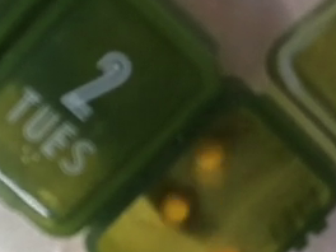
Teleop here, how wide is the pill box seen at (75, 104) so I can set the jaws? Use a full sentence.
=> The breadth of the pill box seen at (75, 104) is about 2.8 centimetres.
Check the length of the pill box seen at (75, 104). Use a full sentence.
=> In the real world, the longest dimension of the pill box seen at (75, 104) is about 4.1 centimetres.
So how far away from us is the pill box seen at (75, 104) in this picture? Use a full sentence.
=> From where the picture was taken, the pill box seen at (75, 104) is about 9.7 centimetres away.
